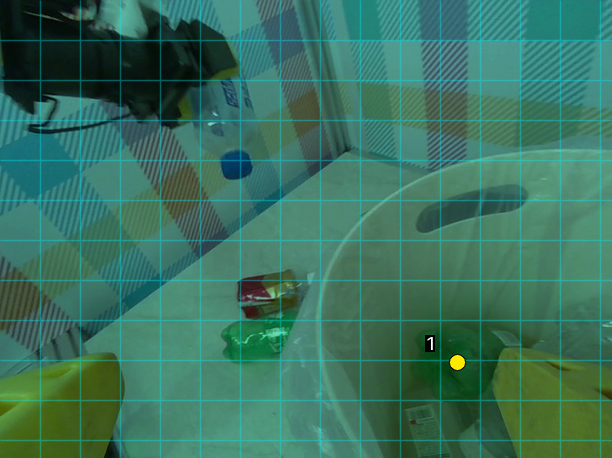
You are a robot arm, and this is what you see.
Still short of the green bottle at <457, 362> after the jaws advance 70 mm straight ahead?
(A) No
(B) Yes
B
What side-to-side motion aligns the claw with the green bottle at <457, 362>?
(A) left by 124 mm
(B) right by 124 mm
B
